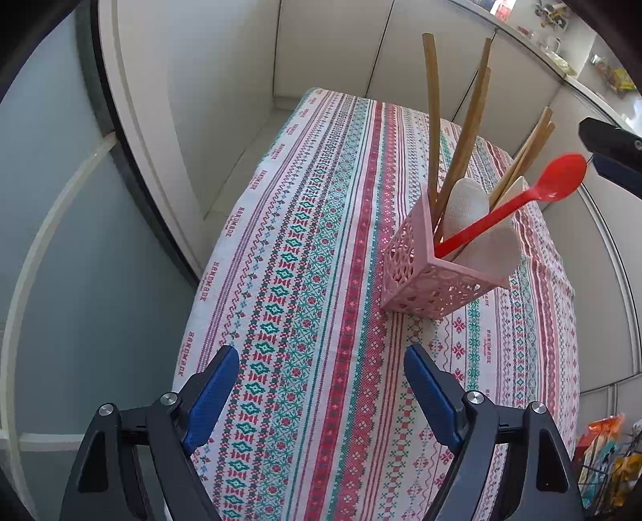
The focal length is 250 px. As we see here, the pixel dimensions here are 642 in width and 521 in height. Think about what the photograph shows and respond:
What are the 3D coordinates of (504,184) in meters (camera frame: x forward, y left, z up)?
(0.152, -0.151, 0.081)

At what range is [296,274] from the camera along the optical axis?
237mm

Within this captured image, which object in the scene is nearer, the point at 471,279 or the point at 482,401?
the point at 482,401

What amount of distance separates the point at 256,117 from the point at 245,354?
3.003ft

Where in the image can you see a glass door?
[80,240]

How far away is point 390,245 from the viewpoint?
0.242m

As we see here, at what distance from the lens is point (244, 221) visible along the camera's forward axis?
25.2 centimetres

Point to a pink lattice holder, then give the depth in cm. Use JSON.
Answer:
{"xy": [425, 280], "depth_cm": 17.1}

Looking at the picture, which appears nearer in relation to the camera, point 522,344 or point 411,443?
point 411,443

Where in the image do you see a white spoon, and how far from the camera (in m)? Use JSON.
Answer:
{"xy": [467, 209], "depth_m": 0.163}

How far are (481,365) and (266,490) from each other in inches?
9.94

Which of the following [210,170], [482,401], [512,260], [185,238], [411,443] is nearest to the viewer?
[482,401]

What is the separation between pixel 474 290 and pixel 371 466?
17.3 cm

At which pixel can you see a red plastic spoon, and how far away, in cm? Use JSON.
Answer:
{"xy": [521, 196], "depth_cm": 10.8}

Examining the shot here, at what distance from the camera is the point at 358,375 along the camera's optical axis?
206 mm

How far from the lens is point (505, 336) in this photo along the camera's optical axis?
0.805ft

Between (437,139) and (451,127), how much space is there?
0.497 metres

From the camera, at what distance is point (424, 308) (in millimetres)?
217

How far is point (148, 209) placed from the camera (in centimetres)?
22.9

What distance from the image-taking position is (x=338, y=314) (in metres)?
0.227

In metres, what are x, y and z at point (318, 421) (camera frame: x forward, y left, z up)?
(0.183, 0.003, -0.117)

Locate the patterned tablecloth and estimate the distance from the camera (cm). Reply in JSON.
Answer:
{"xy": [313, 240], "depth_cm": 25.6}
